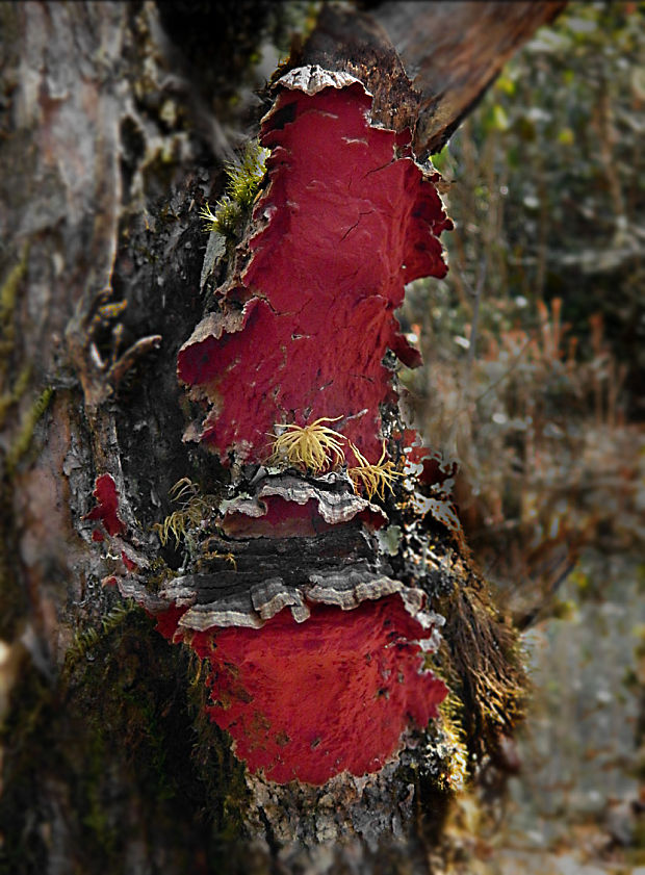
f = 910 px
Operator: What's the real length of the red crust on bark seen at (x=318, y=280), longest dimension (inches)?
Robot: I make the red crust on bark seen at (x=318, y=280) about 5.6 inches.
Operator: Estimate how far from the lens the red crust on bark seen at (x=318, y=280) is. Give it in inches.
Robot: Depth: 13.2 inches.
